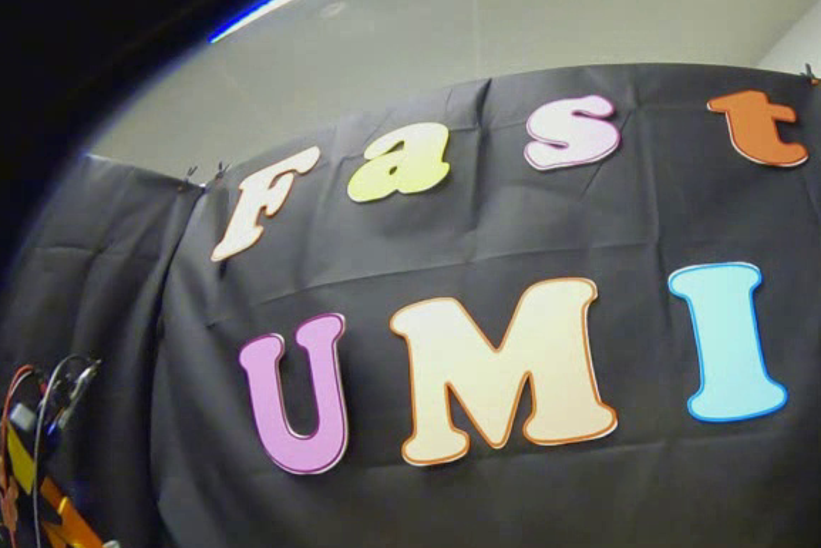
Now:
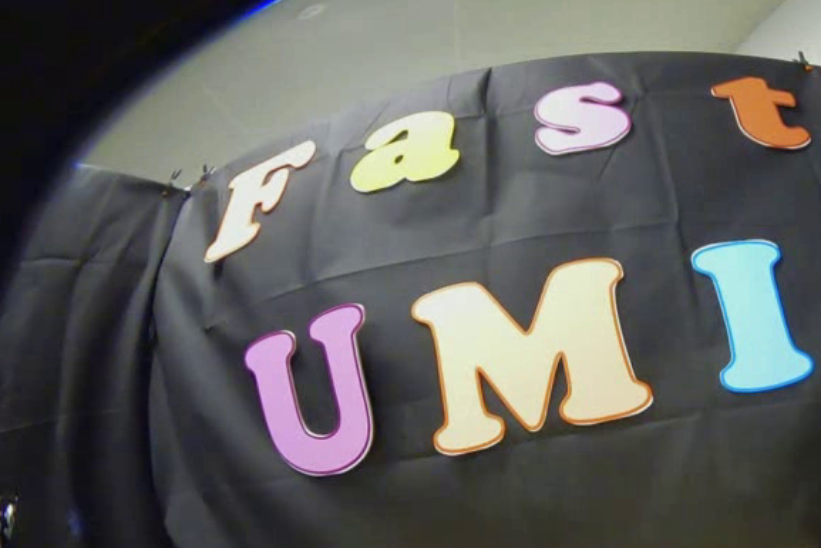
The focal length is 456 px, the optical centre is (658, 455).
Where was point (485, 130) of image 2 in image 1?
[478, 142]
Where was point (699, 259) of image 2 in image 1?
[676, 282]
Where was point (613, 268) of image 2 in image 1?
[588, 288]
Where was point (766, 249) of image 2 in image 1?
[746, 273]
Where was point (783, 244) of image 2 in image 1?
[766, 267]
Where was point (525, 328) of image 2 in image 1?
[496, 345]
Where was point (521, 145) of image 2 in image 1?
[510, 159]
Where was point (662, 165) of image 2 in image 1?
[648, 183]
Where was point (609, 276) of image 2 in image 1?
[583, 296]
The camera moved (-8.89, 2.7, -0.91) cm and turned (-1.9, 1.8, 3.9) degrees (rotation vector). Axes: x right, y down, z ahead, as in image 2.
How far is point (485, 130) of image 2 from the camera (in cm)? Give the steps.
Same point in image 1: (478, 142)
Lens distortion: too large to triangulate
Depth ≈ 65.2 cm
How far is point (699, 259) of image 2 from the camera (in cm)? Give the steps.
Same point in image 1: (676, 282)
Lens distortion: too large to triangulate
Depth ≈ 75.4 cm
